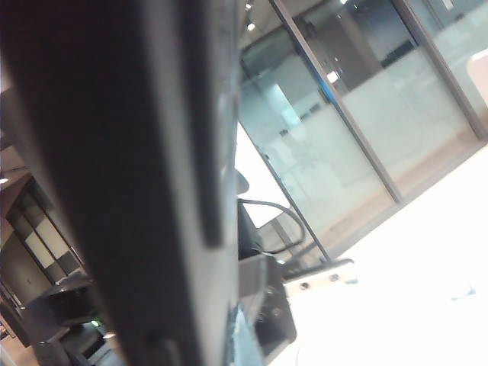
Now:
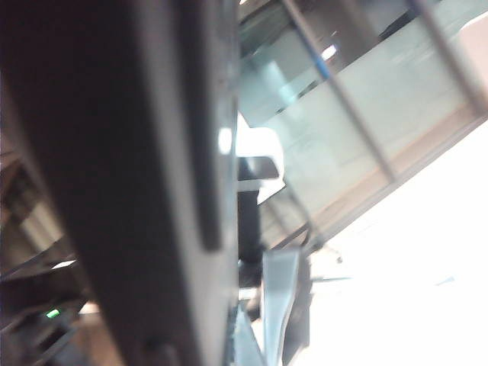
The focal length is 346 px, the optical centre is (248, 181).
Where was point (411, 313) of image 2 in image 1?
[428, 328]
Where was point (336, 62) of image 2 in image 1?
[339, 86]
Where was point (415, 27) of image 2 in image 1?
[416, 56]
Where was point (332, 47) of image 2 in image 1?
[335, 72]
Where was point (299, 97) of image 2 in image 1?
[302, 119]
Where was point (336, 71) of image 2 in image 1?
[339, 95]
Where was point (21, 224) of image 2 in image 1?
[24, 241]
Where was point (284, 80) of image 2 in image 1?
[287, 103]
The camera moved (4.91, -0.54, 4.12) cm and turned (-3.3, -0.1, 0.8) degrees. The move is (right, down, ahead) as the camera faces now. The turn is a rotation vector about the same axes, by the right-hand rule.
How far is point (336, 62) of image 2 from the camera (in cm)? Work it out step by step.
In image 1: (339, 86)
Lens distortion: small
With the camera's turn undone = (339, 86) rotated by (3.3, 0.1, -0.8) degrees = (340, 63)
Disparity in x = 340 - 336 = 4 px, too small to triangulate
Depth by eye: about 326.4 cm
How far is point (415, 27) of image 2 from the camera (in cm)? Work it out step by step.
In image 1: (416, 56)
Lens distortion: small
With the camera's turn undone = (416, 56) rotated by (3.3, 0.1, -0.8) degrees = (419, 30)
Disparity in x = 419 - 415 = 4 px, too small to triangulate
Depth by eye: about 321.8 cm
